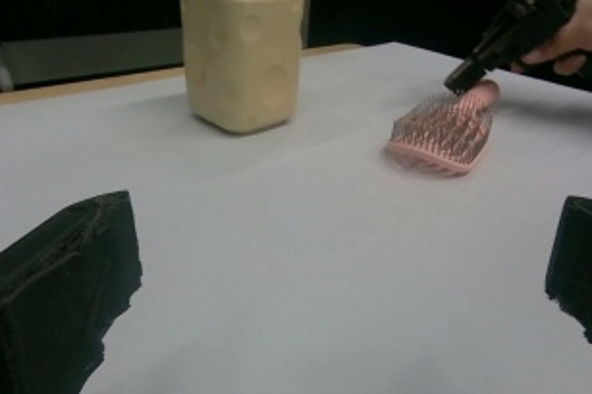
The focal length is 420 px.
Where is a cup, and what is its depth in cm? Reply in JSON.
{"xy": [242, 18], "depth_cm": 31.0}
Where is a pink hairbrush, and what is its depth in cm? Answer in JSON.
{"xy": [436, 141], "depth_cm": 32.7}
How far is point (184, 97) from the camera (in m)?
0.440
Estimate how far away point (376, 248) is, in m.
0.246
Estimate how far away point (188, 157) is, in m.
0.325
